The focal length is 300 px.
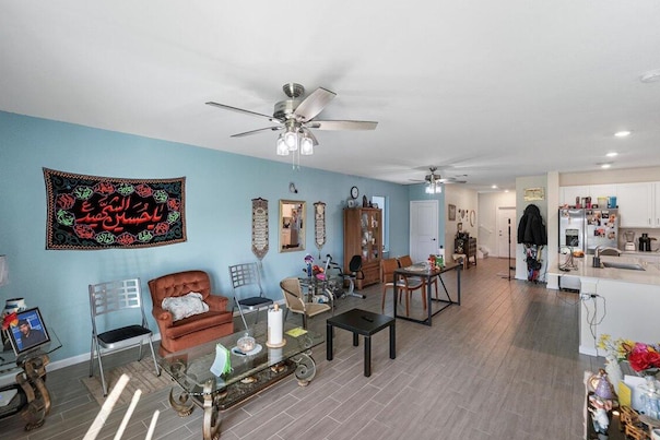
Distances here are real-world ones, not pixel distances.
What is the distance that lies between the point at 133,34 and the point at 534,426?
3.62 m

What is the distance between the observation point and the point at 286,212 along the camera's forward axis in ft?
17.4

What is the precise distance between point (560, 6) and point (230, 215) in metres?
4.09

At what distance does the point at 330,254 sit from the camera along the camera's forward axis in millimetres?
6232

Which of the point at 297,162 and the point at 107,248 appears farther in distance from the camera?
the point at 297,162

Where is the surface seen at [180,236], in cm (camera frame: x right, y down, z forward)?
(-195, 21, 392)

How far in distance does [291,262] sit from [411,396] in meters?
3.22

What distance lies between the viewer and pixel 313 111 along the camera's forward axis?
2117mm

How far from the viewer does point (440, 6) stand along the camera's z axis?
140 centimetres

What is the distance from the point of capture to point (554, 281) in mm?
6380

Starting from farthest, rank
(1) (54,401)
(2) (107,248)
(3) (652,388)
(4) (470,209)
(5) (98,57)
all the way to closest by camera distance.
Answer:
(4) (470,209) > (2) (107,248) > (1) (54,401) > (5) (98,57) > (3) (652,388)

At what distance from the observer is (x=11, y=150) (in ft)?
8.99

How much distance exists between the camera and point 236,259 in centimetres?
457

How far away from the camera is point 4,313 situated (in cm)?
228

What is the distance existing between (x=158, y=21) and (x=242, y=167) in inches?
124

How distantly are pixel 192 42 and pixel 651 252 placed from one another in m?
7.74

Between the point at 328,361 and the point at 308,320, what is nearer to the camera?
the point at 328,361

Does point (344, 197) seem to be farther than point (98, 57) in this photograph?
Yes

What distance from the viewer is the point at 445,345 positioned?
362cm

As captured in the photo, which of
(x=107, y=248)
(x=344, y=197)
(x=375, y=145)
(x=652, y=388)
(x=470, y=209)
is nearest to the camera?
(x=652, y=388)

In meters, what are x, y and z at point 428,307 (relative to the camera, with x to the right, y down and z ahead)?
(1.37, 1.22, 4.27)

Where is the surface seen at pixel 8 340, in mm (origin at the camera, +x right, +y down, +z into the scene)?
(-2461, 918, 2274)

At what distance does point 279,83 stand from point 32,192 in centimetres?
270
